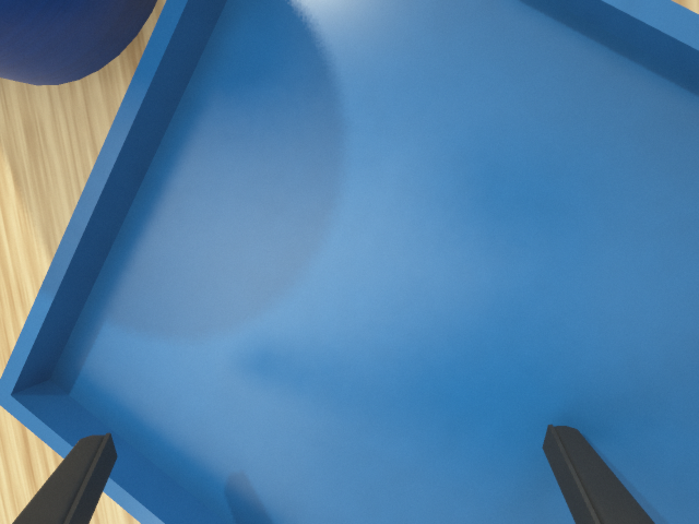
The Euclidean distance from the surface at [111, 105] to the tray seen at [383, 264] measures 8.5 cm.
From the look of it, the surface at [103, 265] is 14.6 cm from the camera.
Between the surface at [264, 288] and the surface at [588, 331], the distance is 7.4 cm.
The picture puts the tray seen at [383, 264] at a depth of 12.4 cm.
Looking at the surface at [111, 105] and the surface at [165, 49], what sits nearer the lens is the surface at [165, 49].
